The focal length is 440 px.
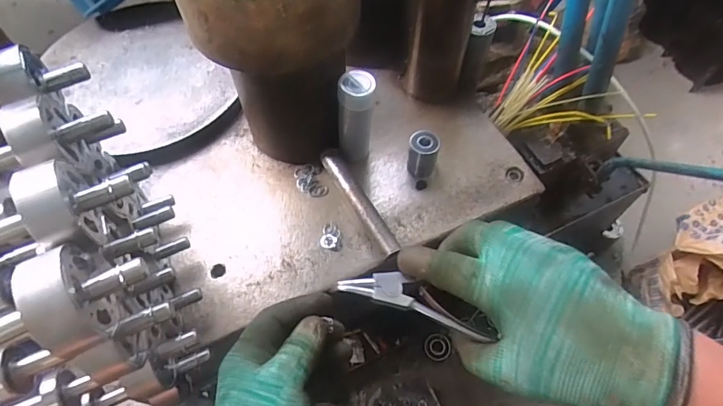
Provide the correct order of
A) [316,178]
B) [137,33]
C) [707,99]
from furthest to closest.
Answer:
[707,99] → [137,33] → [316,178]

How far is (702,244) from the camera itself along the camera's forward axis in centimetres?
72.5

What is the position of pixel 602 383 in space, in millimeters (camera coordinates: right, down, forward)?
(136, 102, 245)

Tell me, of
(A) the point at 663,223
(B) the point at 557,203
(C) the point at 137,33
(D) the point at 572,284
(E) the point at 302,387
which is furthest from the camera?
(A) the point at 663,223

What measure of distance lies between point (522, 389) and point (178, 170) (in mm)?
400

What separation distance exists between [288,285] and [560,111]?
0.438 metres

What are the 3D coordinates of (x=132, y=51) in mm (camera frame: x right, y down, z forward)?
(-292, -193, 554)

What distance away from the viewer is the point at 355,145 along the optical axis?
0.468 meters

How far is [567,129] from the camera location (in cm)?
60.9

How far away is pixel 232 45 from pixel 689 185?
1122 mm

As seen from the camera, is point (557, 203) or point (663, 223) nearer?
point (557, 203)

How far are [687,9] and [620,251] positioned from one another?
75.6cm

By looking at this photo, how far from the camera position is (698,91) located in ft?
3.846

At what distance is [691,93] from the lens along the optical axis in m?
1.172

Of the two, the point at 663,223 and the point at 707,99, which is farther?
the point at 707,99

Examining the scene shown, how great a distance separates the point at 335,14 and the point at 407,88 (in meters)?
0.232

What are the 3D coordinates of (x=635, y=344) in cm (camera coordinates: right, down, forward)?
(15.3, 7.9, 24.4)

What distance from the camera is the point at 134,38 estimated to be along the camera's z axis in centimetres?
56.8

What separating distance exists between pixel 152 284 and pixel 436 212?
0.272 metres

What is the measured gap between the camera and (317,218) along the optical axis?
451mm

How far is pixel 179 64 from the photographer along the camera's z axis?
1.777 ft

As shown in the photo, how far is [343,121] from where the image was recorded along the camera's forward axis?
17.56 inches

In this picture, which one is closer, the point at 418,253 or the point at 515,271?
the point at 515,271
